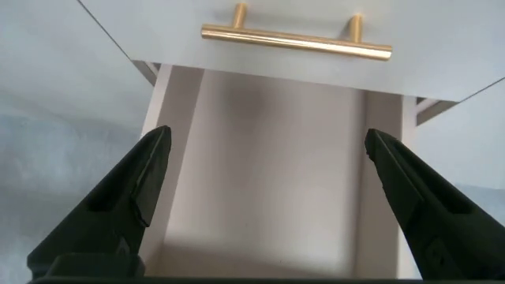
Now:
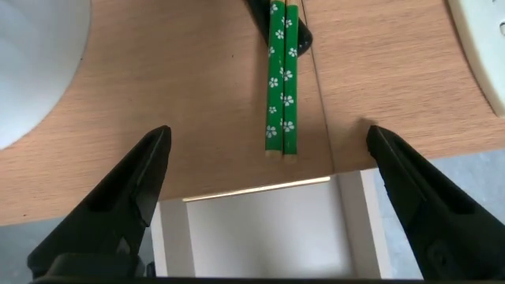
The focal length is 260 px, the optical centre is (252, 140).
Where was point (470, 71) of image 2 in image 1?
out of view
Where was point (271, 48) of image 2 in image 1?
out of view
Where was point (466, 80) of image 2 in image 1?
out of view
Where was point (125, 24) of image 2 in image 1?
out of view
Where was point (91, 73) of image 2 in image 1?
out of view
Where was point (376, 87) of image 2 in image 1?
out of view
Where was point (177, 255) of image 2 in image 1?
hidden
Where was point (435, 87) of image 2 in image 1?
out of view
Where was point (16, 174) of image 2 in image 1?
out of view
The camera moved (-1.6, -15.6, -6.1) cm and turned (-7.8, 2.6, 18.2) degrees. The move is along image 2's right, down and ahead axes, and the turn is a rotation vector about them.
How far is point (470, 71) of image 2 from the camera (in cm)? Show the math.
Match in image 1: out of view, so can't triangulate
Depth by eye: about 12.0 cm
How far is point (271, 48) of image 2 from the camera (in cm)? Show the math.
Match in image 1: out of view, so can't triangulate
Depth by eye: about 11.9 cm
